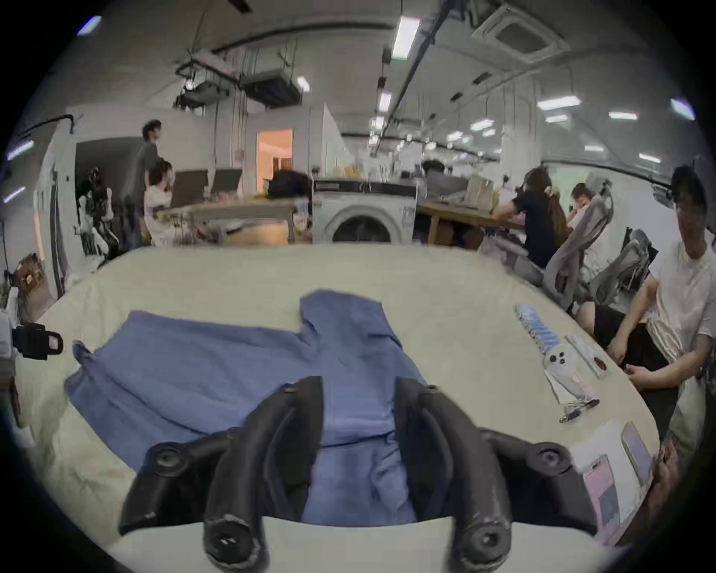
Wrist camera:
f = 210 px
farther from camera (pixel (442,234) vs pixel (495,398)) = pixel (442,234)
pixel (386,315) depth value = 49.8 centimeters
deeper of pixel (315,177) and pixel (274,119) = pixel (274,119)
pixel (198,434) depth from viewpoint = 17.4 centimeters
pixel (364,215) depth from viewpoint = 115.4 centimeters
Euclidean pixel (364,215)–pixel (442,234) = 47.4 centimeters
